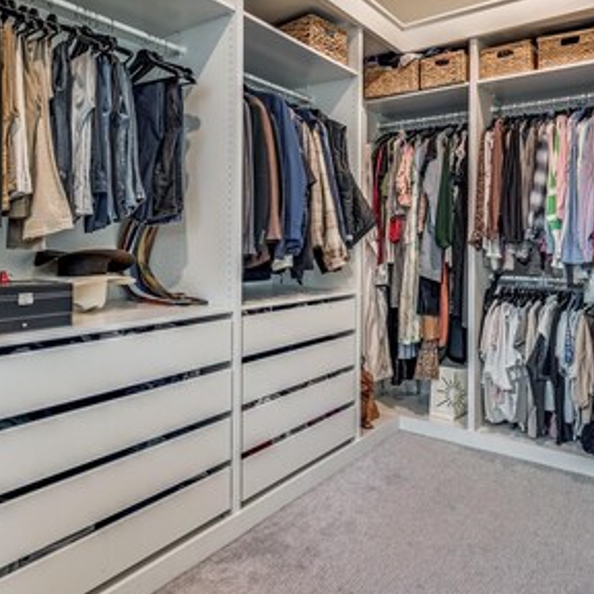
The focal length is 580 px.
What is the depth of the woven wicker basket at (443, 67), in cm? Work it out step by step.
Edges: (418, 69), (468, 69)
Actual size ≈ 26.3 cm
Size in the image = 468 - 418 = 50 px
Depth = focal length · actual size / size in the image = 580 · 26.3 / 50 = 305.1 cm
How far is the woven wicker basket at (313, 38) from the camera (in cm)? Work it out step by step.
Edges: (276, 24), (349, 61)
Actual size ≈ 38.5 cm
Size in the image = √((349 - 276)² + (61 - 24)²) = 82 px
Depth = focal length · actual size / size in the image = 580 · 38.5 / 82 = 272.3 cm
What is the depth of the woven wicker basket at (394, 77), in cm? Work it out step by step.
Edges: (363, 82), (419, 77)
Actual size ≈ 31.5 cm
Size in the image = √((419 - 363)² + (82 - 77)²) = 56 px
Depth = focal length · actual size / size in the image = 580 · 31.5 / 56 = 326.2 cm
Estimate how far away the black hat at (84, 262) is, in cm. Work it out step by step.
Edges: (34, 264), (134, 261)
Actual size ≈ 34.7 cm
Size in the image = √((134 - 34)² + (264 - 261)²) = 100 px
Depth = focal length · actual size / size in the image = 580 · 34.7 / 100 = 201.3 cm
